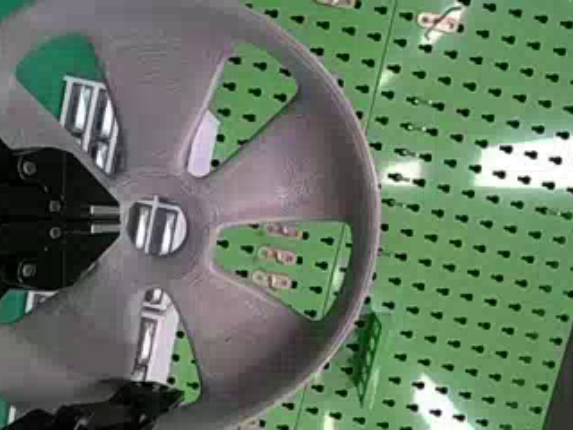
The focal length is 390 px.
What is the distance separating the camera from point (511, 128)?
760mm

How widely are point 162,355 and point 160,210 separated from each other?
0.268m

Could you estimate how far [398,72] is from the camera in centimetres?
74.4

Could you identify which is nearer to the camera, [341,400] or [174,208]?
[174,208]

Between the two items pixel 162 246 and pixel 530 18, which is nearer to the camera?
pixel 162 246

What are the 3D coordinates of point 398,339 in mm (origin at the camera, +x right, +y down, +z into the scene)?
(223, 249, 776)

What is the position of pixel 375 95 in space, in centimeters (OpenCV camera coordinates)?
(16.8, -22.6, 74.0)

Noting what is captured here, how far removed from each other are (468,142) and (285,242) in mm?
400

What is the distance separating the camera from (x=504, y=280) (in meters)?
0.773

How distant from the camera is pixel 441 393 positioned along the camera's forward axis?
788 mm

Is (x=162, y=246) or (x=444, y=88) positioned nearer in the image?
(x=162, y=246)

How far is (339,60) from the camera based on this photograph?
28.80 inches

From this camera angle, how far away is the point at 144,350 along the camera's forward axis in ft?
1.966

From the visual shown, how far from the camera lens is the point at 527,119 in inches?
29.55

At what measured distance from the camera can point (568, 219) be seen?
77.4 centimetres

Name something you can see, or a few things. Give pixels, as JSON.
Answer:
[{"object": "hub", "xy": [199, 221]}]

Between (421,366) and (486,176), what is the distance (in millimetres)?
396

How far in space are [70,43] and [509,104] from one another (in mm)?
777
